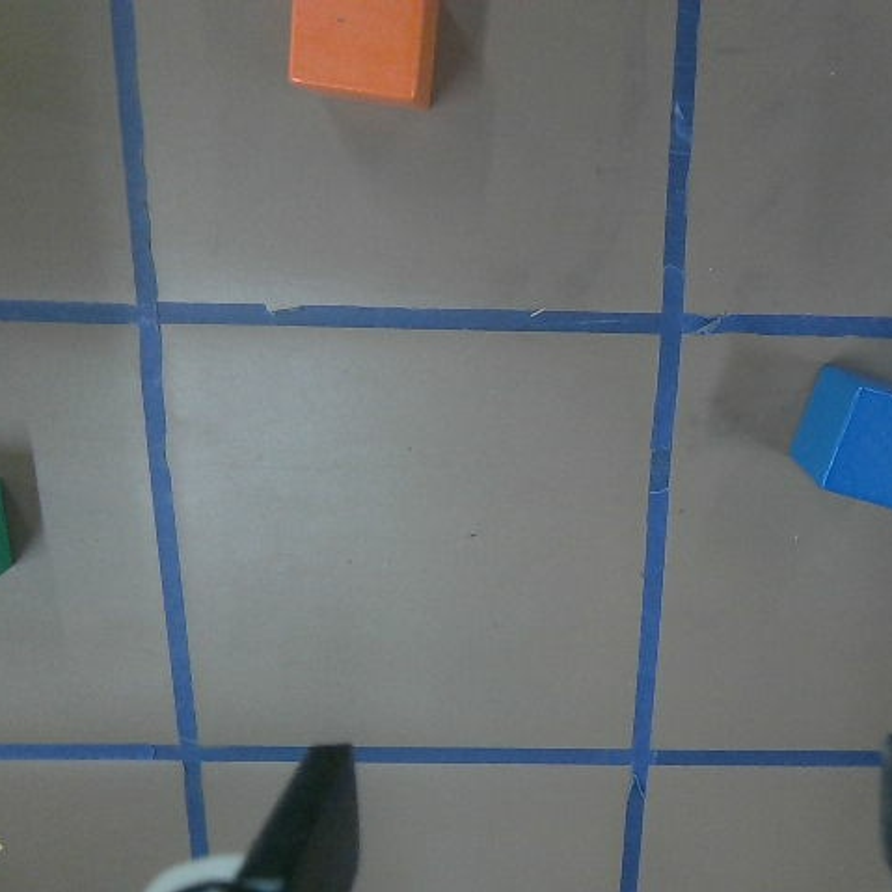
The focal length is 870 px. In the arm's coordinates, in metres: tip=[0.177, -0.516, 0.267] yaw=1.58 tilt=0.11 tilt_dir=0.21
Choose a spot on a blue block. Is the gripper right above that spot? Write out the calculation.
Blue block: pixel (870, 442)
Spot straight below the gripper: (562, 446)
Gap right in the picture ≈ 0.132 m
Gap up in the picture ≈ 0.010 m
Picture right, in the arm's axes = (cos(yaw), sin(yaw)) = (cos(1.58), sin(1.58)) = (-0.009, 1.000)
Picture up, in the arm's axes = (-sin(yaw), cos(yaw)) = (-1.000, -0.009)
Move = gap right · picture right + gap up · picture up = 0.132 · (-0.009, 1.000) + 0.010 · (-1.000, -0.009) = (-0.011, 0.132) m
Target = tip + move = (0.177, -0.516) + (-0.011, 0.132) = (0.166, -0.384) m
Distance to move = √((-0.011)² + 0.132²) = 0.132 m
Lined up (within 0.02 m)? 0.132 ≥ 0.02, so no
